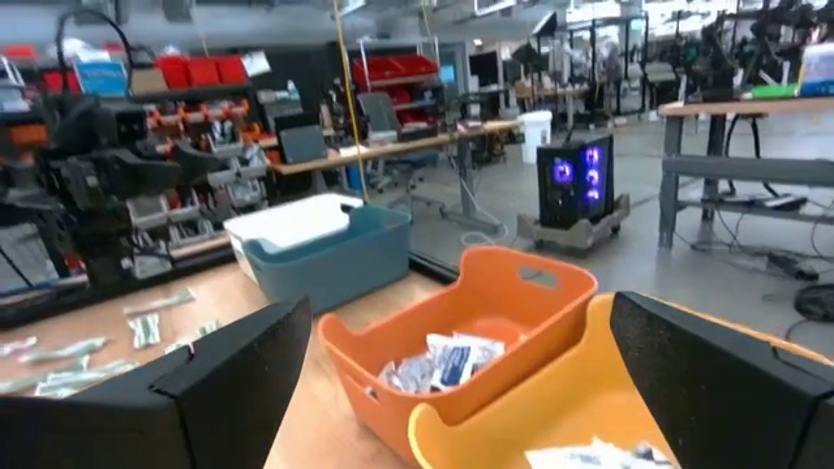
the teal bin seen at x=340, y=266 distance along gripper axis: 35.9 cm.
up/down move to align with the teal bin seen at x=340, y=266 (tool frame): Down 15.2 cm.
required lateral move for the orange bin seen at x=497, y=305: Right.
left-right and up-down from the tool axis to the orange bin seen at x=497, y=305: Right 6.8 cm, then down 15.9 cm.
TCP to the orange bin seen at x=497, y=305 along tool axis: 28.0 cm.
